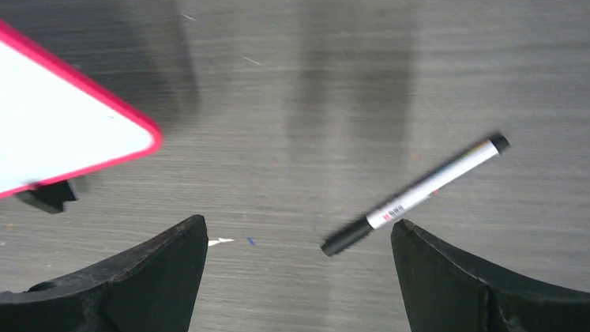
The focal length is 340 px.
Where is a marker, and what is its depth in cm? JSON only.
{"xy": [490, 148], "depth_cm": 21.0}
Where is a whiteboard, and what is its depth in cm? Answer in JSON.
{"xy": [57, 130], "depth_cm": 18.8}
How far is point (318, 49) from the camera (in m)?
0.207
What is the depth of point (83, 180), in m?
0.279
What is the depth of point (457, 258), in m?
0.096
